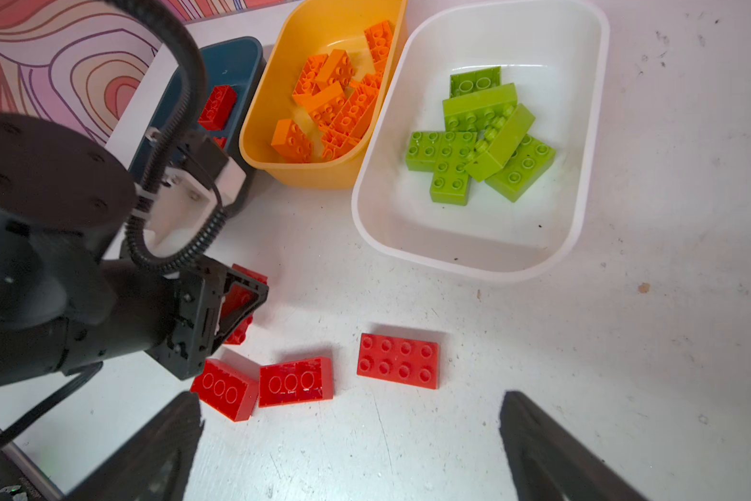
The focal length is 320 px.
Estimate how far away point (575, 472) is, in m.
0.07
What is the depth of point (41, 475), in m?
0.37
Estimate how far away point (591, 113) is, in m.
0.22
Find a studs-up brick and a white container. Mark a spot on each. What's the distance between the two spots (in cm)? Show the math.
Studs-up brick: pixel (394, 359), depth ~ 25.7 cm
White container: pixel (496, 240), depth ~ 27.8 cm
Difference in the image plane ~ 12.7 cm
Depth difference = 27.8 - 25.7 = 2.1 cm
Distance = sqrt(difference in the image plane**2 + depth difference**2) = sqrt(12.7**2 + 2.1**2) = 12.9 cm
